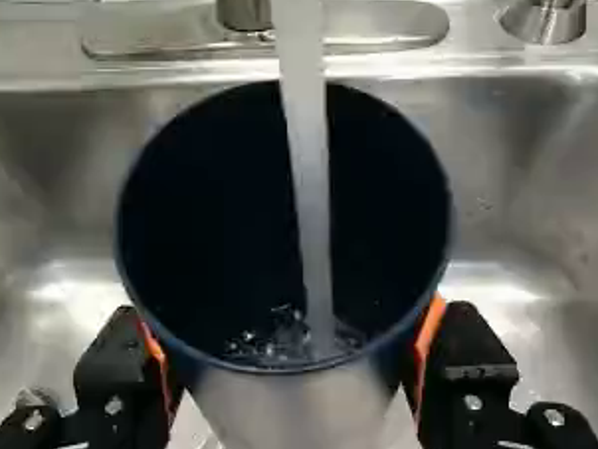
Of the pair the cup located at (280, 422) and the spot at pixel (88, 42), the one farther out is the spot at pixel (88, 42).
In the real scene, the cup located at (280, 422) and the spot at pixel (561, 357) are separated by 34.9 cm, point to point.
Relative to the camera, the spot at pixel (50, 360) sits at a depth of 41.0 cm.
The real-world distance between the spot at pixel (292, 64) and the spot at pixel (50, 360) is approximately 39.9 cm.
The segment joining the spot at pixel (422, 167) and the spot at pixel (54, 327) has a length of 40.8 cm.
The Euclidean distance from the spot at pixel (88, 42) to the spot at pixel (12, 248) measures 19.0 cm.
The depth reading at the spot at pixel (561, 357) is 38.2 cm.
